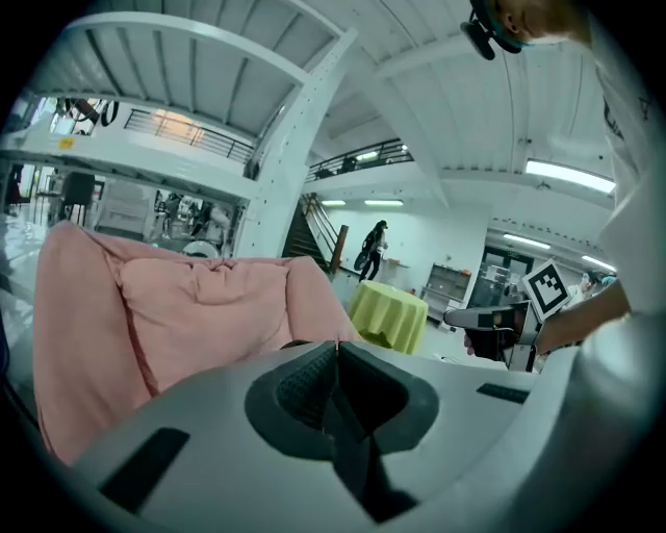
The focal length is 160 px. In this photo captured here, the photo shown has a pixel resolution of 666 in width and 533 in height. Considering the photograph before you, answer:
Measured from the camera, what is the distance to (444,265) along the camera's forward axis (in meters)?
3.113

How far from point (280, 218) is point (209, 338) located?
2.504 ft

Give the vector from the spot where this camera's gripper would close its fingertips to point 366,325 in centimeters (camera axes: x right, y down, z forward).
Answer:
(22.1, 39.1, 97.1)

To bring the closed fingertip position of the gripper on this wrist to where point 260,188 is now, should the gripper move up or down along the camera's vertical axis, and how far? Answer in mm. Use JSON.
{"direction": "up", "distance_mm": 250}

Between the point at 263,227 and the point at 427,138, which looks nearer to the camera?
the point at 263,227

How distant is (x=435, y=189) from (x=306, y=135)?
2867 millimetres

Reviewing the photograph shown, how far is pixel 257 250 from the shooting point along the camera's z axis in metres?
0.819

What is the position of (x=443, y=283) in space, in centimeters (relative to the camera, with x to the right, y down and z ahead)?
(241.2, 43.9, 307.8)

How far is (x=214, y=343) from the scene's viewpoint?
0.705 feet

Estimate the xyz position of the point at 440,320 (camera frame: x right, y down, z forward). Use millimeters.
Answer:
(2294, 1224, 2942)

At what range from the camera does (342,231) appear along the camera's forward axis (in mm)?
3850

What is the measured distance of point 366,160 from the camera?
4252mm

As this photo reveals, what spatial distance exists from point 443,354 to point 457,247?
236.8cm

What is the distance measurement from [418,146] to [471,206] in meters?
2.224

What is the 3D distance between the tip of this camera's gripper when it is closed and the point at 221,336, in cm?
25.2

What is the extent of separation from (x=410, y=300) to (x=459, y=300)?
2605mm

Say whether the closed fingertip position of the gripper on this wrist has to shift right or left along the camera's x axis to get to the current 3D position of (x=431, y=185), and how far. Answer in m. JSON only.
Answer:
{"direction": "right", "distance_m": 1.832}

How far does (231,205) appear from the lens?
2.519 feet

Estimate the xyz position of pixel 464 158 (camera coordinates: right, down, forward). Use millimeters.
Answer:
(2005, -1634, 1746)

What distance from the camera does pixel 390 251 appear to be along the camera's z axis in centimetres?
409.9

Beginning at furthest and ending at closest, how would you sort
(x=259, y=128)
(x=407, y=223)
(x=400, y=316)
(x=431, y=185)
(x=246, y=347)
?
(x=407, y=223)
(x=431, y=185)
(x=400, y=316)
(x=259, y=128)
(x=246, y=347)

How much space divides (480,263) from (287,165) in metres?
3.839

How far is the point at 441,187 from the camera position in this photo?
2505mm

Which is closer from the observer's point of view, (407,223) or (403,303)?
(403,303)

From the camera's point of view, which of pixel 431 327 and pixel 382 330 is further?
pixel 431 327

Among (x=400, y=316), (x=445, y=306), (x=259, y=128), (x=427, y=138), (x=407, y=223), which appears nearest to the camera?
(x=259, y=128)

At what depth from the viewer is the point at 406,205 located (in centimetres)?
391.8
